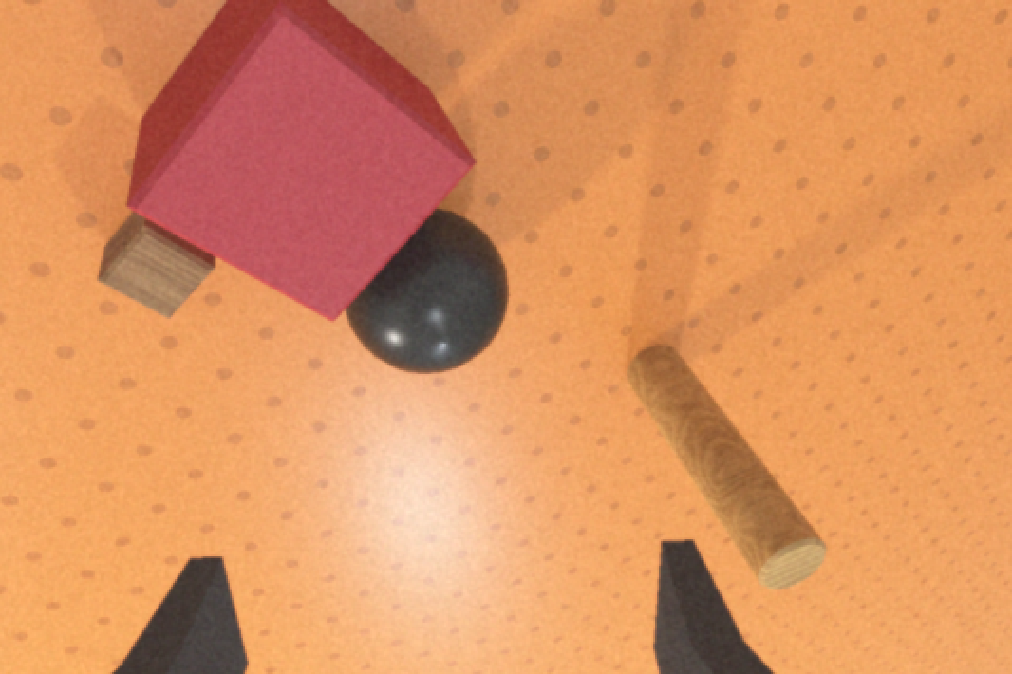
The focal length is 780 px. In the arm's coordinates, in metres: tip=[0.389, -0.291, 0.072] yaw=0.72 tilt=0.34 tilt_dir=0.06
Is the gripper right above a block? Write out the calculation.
Block: pixel (295, 150)
Going straight down, the gripper lands at: (356, 278)
Error right in the picture: about -0.008 m
Error up in the picture: about 0.043 m
Picture right, in the arm's axes = (cos(yaw), sin(yaw)) = (cos(0.72), sin(0.72)) = (0.752, 0.659)
Picture up, in the arm's axes = (-sin(yaw), cos(yaw)) = (-0.659, 0.752)
Move = error right * picture right + error up * picture up = -0.008 * (0.752, 0.659) + 0.043 * (-0.659, 0.752) = (-0.034, 0.027) m
Goal = tip + move = (0.389, -0.291) + (-0.034, 0.027) = (0.355, -0.264) m
Distance to move = sqrt((-0.034)^2 + 0.027^2) = 0.043 m
Lined up (within 0.02 m)? 0.043 >= 0.02, so no
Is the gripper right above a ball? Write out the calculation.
Ball: pixel (433, 299)
Going straight down, the gripper lands at: (356, 278)
Error right in the picture: about 0.016 m
Error up in the picture: about -0.001 m
Picture right, in the arm's axes = (cos(yaw), sin(yaw)) = (cos(0.72), sin(0.72)) = (0.752, 0.659)
Picture up, in the arm's axes = (-sin(yaw), cos(yaw)) = (-0.659, 0.752)
Move = error right * picture right + error up * picture up = 0.016 * (0.752, 0.659) + (-0.001) * (-0.659, 0.752) = (0.013, 0.010) m
Goal = tip + move = (0.389, -0.291) + (0.013, 0.010) = (0.402, -0.281) m
Distance to move = sqrt(0.013^2 + 0.010^2) = 0.016 m
Lined up (within 0.02 m)? 0.016 < 0.02, so yes
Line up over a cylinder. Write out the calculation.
Cylinder: pixel (726, 471)
Going straight down, the gripper lands at: (356, 278)
Error right in the picture: about 0.093 m
Error up in the picture: about -0.067 m
Picture right, in the arm's axes = (cos(yaw), sin(yaw)) = (cos(0.72), sin(0.72)) = (0.752, 0.659)
Picture up, in the arm's axes = (-sin(yaw), cos(yaw)) = (-0.659, 0.752)
Move = error right * picture right + error up * picture up = 0.093 * (0.752, 0.659) + (-0.067) * (-0.659, 0.752) = (0.114, 0.011) m
Goal = tip + move = (0.389, -0.291) + (0.114, 0.011) = (0.503, -0.280) m
Distance to move = sqrt(0.114^2 + 0.011^2) = 0.115 m
Lined up already (within 0.02 m)? 0.115 >= 0.02, so no
